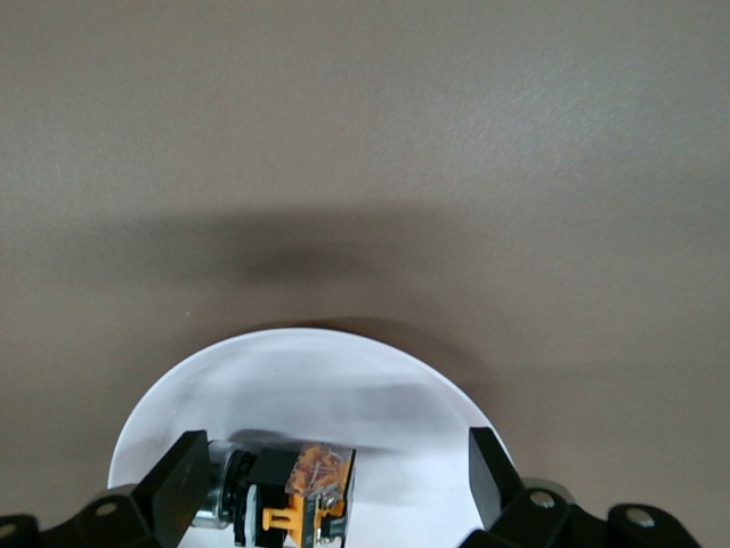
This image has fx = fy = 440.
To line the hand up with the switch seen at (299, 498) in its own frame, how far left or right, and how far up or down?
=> Left: 1.6 centimetres, then down: 2.9 centimetres.
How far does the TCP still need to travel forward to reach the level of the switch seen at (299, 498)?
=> 0.7 centimetres.
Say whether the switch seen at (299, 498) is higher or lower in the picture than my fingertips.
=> Lower.
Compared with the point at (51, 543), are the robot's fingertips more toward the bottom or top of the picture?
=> Top.
